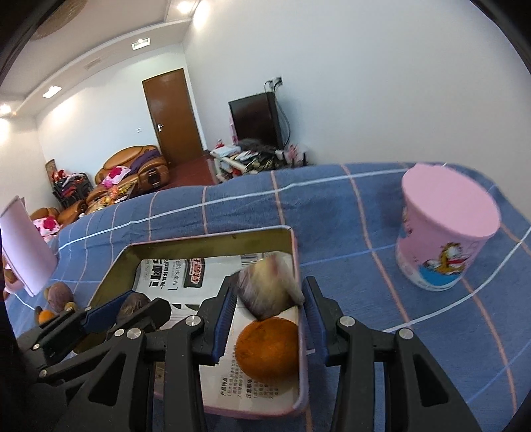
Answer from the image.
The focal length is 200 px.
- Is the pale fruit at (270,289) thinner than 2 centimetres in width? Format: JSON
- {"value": false}
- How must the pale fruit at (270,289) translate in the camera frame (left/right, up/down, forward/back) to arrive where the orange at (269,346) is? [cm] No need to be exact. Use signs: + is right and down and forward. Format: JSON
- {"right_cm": 0, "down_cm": 4, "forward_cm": 1}
